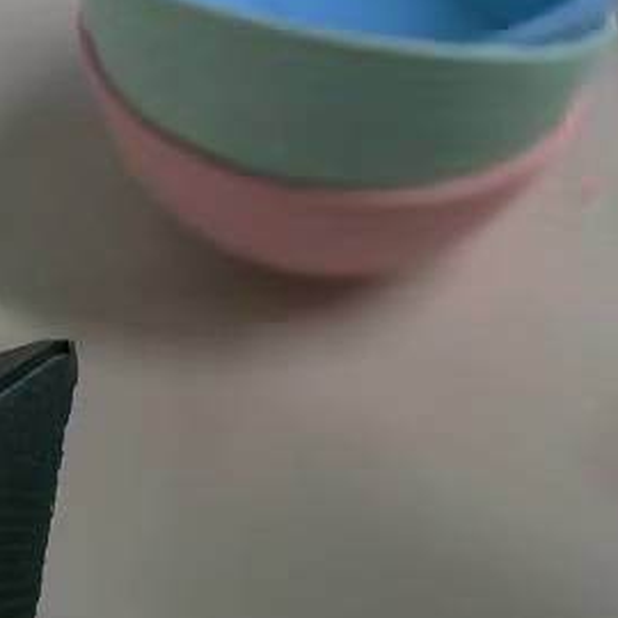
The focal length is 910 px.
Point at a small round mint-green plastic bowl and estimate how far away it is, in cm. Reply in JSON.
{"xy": [275, 97], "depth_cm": 17.7}
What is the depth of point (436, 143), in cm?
18.3
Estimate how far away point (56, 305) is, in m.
0.24
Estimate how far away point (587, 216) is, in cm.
28.1
